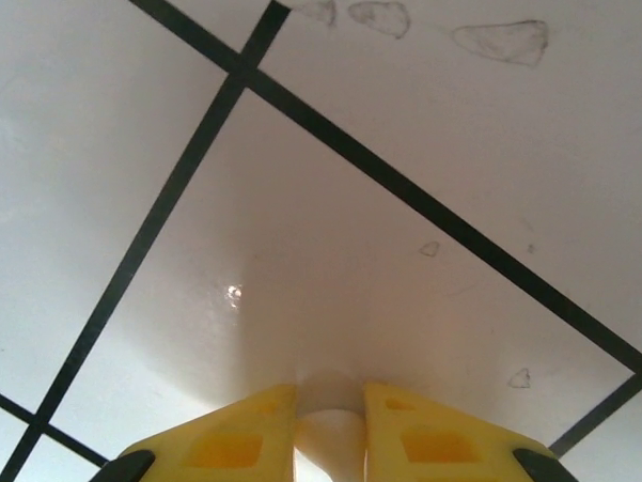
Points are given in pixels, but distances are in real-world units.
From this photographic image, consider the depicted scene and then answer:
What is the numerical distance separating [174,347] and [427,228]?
0.061 m

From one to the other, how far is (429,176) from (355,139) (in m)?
0.015

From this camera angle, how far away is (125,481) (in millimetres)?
56

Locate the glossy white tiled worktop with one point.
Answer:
(408,310)

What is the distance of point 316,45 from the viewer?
74 millimetres

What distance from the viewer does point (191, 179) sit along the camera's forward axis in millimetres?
83

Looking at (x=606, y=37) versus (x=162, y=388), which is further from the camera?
(x=162, y=388)

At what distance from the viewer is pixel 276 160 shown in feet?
0.262

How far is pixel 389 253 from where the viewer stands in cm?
8.3

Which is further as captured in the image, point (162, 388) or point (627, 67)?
point (162, 388)

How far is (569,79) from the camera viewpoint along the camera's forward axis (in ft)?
0.233

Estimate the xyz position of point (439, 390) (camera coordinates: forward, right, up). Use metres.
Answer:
(0.090, 0.026, -0.032)

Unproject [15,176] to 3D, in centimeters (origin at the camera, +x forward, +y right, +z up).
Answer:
(8.6, -6.3, 1.3)

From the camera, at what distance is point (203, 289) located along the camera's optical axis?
8.9 centimetres

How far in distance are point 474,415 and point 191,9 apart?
0.321 ft

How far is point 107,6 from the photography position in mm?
75

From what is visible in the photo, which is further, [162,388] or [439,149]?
[162,388]

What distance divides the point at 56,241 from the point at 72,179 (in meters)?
0.015
